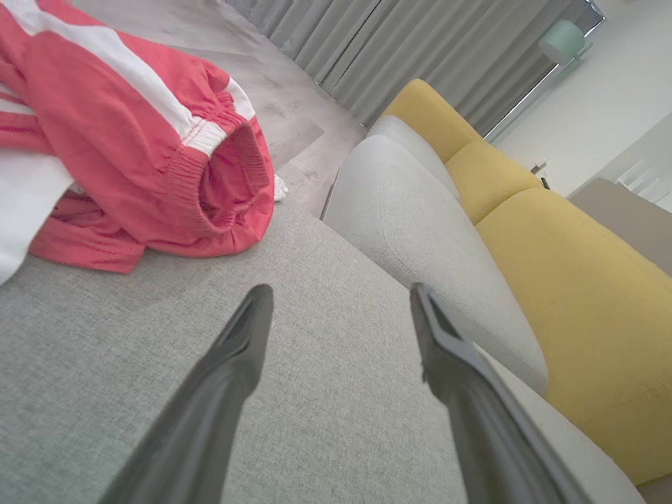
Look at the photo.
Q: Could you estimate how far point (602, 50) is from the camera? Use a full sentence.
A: From the viewpoint of this photo, point (602, 50) is 259.6 centimetres away.
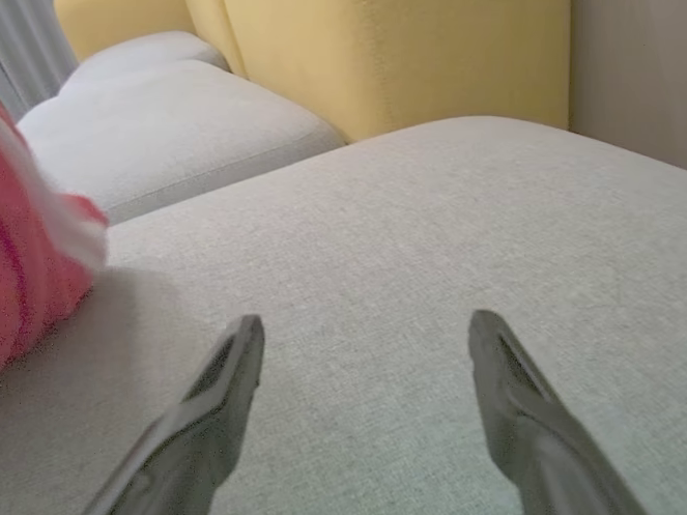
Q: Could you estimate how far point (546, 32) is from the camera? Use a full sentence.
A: From the viewpoint of this photo, point (546, 32) is 68.4 centimetres away.
